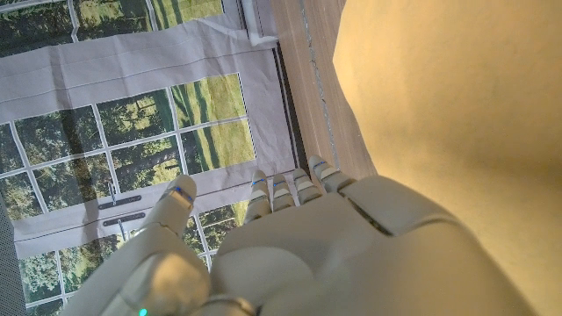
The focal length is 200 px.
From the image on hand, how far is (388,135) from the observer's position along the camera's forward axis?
0.546ft

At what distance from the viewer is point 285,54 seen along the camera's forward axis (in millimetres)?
506

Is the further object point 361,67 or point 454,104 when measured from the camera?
point 361,67

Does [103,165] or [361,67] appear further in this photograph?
[103,165]

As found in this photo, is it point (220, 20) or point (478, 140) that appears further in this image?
point (220, 20)

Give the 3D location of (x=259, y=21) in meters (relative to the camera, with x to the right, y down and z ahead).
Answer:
(-0.048, -0.364, 0.552)

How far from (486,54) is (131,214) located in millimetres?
689

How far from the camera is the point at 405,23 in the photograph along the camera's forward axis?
122 mm

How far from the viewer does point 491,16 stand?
0.081 metres

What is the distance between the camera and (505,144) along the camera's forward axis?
87 mm

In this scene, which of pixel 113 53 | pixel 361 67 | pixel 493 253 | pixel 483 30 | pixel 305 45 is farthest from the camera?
pixel 113 53

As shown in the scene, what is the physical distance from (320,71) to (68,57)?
65.2 cm

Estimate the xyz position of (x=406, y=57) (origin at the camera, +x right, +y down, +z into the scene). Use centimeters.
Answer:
(8.4, -6.3, 12.8)

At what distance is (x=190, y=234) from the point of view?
54.2 cm

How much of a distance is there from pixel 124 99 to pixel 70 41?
0.186 metres

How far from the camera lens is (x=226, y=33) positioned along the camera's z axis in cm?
54.1

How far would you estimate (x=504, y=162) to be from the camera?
89mm

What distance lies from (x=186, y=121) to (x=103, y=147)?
0.232 metres

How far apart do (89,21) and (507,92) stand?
31.49 inches

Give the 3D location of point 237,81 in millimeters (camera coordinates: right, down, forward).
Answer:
(-109, -209, 549)

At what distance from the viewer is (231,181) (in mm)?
548

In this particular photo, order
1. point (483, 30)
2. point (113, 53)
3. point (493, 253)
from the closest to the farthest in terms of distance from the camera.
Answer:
point (483, 30) → point (493, 253) → point (113, 53)

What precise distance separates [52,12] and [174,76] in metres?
0.339
